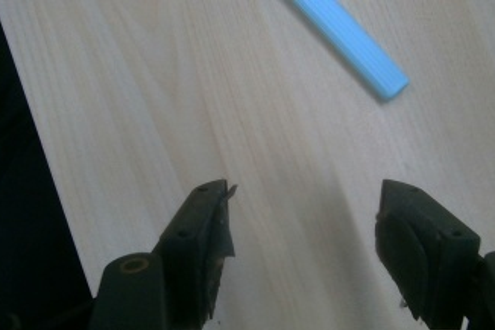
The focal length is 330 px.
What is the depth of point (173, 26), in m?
0.140
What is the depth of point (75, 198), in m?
0.143
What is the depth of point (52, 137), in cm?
14.3
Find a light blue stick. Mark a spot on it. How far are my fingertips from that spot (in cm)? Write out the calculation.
Where the fingertips would meet: pixel (300, 201), depth ≈ 11.2 cm
Light blue stick: pixel (349, 38), depth ≈ 12.9 cm
Ahead = object depth − fingertip depth = 12.9 − 11.2 = 1.7 cm
Right of the fingertips ≈ 2.1 cm
Down from the fingertips ≈ -6.3 cm
Straight-line distance = √(ahead² + right² + down²) = √(1.7² + 2.1² + (-6.3)²) = 6.9 cm
